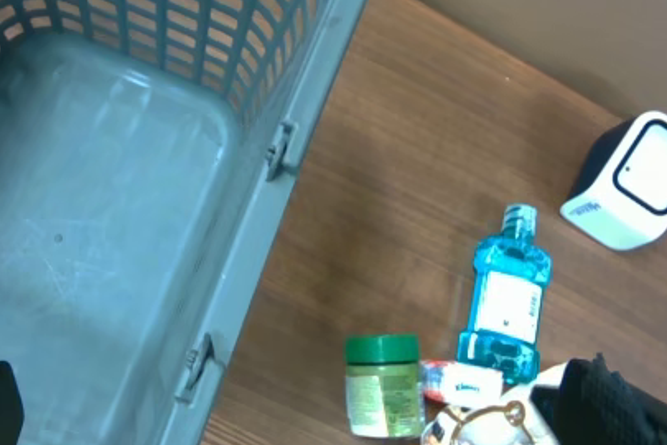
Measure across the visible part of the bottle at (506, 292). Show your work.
Actual span: about 16.3 cm
Edge pixels: (497, 368), (518, 204)
Span in the image = sqrt((518 - 497)^2 + (368 - 204)^2) = 165 px
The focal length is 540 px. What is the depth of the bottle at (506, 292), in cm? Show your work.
Distance from the camera = focal length * actual span / span in the image = 540 * 16.3 / 165 = 53.3 cm
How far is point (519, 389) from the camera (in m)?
0.504
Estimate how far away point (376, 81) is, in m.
0.588
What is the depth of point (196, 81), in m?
0.497
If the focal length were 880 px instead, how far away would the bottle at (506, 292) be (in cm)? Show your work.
Distance from the camera = focal length * actual span / span in the image = 880 * 16.3 / 165 = 86.9 cm
